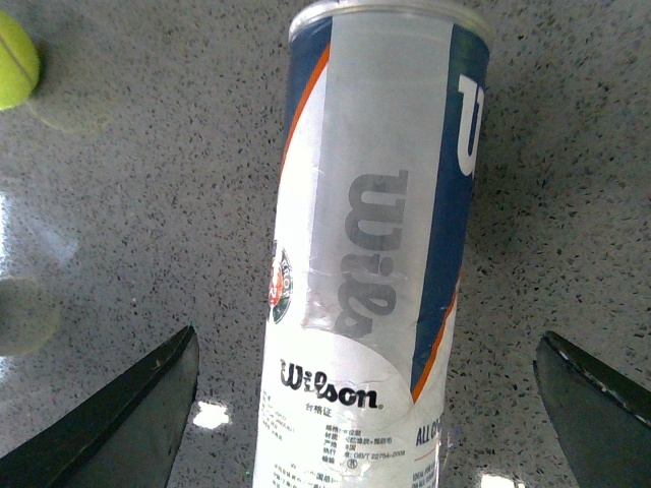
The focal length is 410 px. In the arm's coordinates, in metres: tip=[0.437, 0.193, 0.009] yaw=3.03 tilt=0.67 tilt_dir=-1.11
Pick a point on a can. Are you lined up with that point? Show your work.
Can: at (370, 255)
Spot straight below the gripper: (381, 326)
Offset right in the image ≈ -0.003 m
Offset up in the image ≈ 0.022 m
Image right, in the arm's axes = (cos(yaw), sin(yaw)) = (cos(3.03), sin(3.03)) = (-0.994, 0.111)
Image up, in the arm's axes = (-sin(yaw), cos(yaw)) = (-0.111, -0.994)
Move = offset right × image right + offset up × image up = -0.003 × (-0.994, 0.111) + 0.022 × (-0.111, -0.994) = (0.001, -0.022) m
Target = tip + move = (0.437, 0.193) + (0.001, -0.022) = (0.438, 0.171) m
Length of the move = √(0.001² + (-0.022)²) = 0.022 m
Lined up (within 0.02 m)? 0.022 ≥ 0.02, so no
